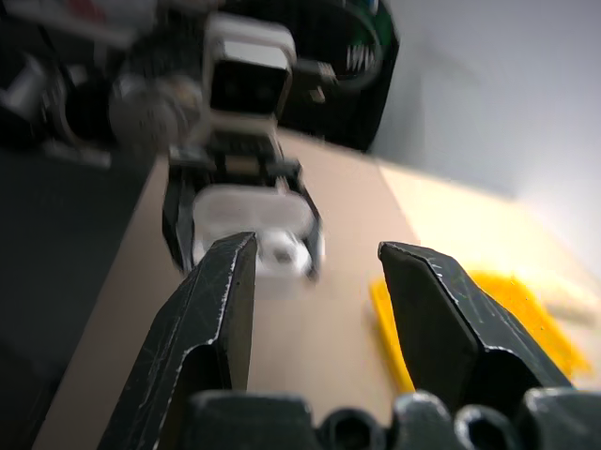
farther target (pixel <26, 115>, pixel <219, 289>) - pixel <26, 115>
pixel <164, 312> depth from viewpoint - 6 cm
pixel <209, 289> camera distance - 7 cm
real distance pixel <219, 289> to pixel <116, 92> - 28 cm
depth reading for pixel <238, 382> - 7 cm
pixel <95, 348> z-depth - 26 cm
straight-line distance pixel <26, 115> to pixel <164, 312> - 31 cm
